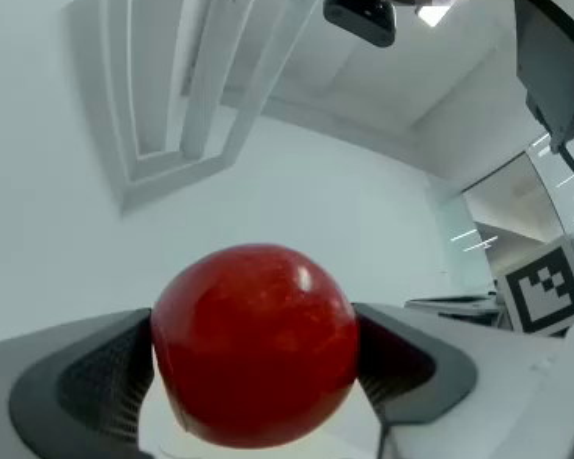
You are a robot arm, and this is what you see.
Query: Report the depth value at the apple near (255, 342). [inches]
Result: around 2.3 in
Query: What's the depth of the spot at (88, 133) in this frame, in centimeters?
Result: around 43.7 cm
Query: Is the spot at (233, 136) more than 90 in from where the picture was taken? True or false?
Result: false
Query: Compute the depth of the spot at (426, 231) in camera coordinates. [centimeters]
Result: around 187.4 cm
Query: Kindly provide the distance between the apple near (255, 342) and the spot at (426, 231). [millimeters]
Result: around 2168 mm
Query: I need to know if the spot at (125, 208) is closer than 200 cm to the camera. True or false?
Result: true
